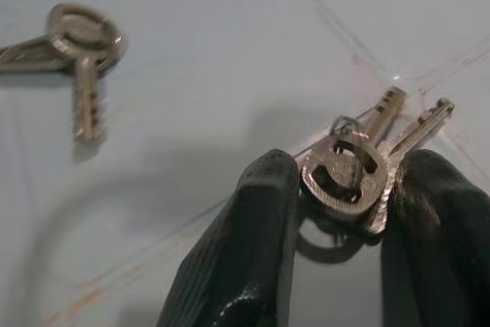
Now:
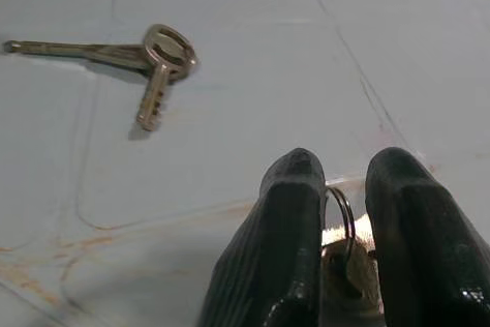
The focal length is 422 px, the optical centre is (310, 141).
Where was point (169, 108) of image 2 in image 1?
[108, 108]
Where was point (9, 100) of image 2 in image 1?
out of view
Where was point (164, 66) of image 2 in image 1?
[86, 59]
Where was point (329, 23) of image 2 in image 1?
out of view
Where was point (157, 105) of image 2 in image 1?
[94, 111]
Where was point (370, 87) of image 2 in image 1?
[328, 11]
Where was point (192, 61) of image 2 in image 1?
[117, 39]
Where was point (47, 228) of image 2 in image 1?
[19, 304]
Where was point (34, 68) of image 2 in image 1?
out of view
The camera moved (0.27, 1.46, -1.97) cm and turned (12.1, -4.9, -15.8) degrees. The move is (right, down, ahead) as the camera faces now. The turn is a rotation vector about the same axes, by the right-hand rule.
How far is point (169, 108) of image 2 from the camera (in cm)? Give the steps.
Match in image 1: (108, 108)
Lens distortion: small
Without the rotation = (108, 108) rotated by (-12.1, 4.9, 15.8) degrees = (155, 149)
Parallax in y = 149 − 108 = 41 px
Pixels from centre = 149 − 141 = 8 px
Depth = (focal length × move down − pixels from centre × move ahead) ÷ parallax = (422 × 1.46 − 8 × (-1.97)) ÷ 41 = (616.12 − (-15.76)) ÷ 41 = 631.88 ÷ 41 = 15.4 cm
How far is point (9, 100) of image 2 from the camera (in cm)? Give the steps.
Match in image 1: out of view, so can't triangulate
Depth by eye ≈ 14.3 cm
